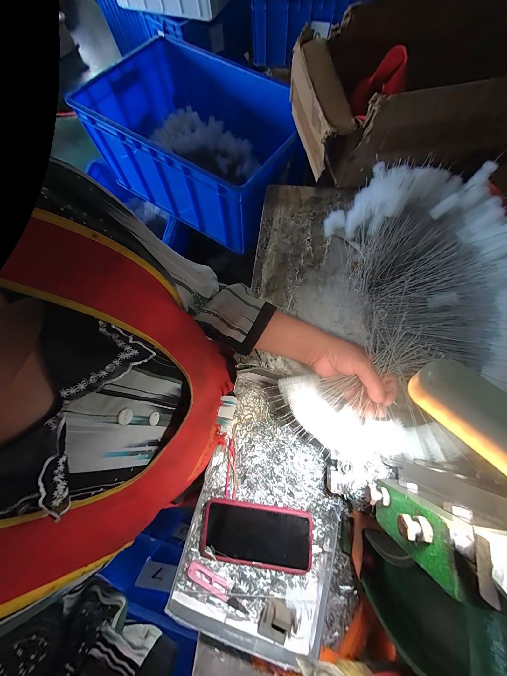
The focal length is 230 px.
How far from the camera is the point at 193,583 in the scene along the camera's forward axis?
1.142 ft

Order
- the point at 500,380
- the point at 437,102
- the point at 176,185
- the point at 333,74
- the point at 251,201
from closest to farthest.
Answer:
the point at 500,380, the point at 437,102, the point at 333,74, the point at 251,201, the point at 176,185

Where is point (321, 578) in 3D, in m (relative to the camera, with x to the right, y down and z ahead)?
(0.100, 0.355, 0.341)

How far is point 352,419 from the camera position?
0.32m

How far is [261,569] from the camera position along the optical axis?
0.34 meters

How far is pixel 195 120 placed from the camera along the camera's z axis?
724mm

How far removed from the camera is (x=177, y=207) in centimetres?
76.3

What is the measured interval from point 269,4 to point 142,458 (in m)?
2.10

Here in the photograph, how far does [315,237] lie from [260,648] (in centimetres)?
68.4

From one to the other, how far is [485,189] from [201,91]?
905 millimetres

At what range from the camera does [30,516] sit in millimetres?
144

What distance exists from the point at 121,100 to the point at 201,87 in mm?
261

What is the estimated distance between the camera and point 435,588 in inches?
9.51

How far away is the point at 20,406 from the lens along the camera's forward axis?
14.0 centimetres

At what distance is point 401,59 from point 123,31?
7.128ft

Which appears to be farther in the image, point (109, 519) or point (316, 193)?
point (316, 193)

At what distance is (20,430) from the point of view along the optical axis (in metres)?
0.14

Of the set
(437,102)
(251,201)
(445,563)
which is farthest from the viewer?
(251,201)

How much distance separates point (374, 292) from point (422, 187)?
7.39 inches

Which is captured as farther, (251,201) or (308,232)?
(251,201)

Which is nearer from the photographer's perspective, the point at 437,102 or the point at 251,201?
the point at 437,102

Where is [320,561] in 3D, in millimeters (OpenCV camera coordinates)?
(100, 333, 345)

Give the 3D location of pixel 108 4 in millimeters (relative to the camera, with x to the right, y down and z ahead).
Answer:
(-910, -2090, 1449)
